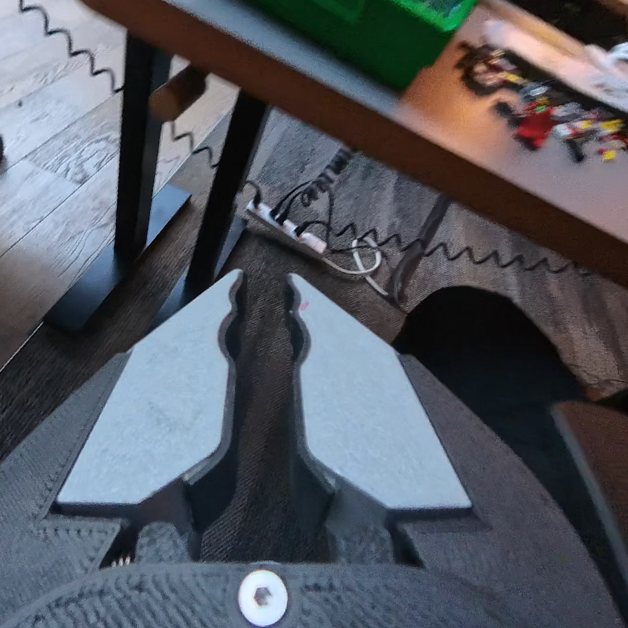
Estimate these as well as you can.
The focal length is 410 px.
Q: Report the depth value at the point at <578, 312>.
A: approximately 171.1 cm
Q: Report the depth value at the point at <332, 6>.
A: approximately 29.2 cm
Q: Report the depth value at the point at <373, 488>.
A: approximately 6.8 cm
